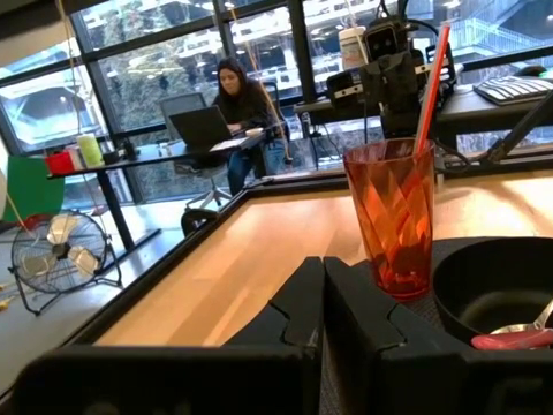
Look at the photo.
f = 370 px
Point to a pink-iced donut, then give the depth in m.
no pink-iced donut in view

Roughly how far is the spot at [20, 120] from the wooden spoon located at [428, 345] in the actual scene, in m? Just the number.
not in this picture

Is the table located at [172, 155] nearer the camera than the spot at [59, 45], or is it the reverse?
table located at [172, 155]

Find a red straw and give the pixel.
[431, 80]

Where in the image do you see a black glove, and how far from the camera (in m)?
can't see any black glove

